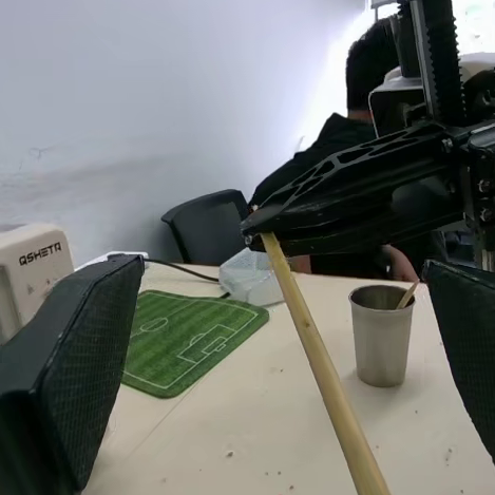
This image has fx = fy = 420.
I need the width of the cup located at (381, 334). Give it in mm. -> 51 millimetres.
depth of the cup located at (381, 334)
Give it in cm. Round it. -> 38 centimetres.
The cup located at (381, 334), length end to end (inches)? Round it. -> 4 inches.
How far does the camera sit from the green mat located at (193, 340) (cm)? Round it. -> 51 centimetres.
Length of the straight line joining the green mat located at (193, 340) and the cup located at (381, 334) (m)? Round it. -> 0.23 metres.
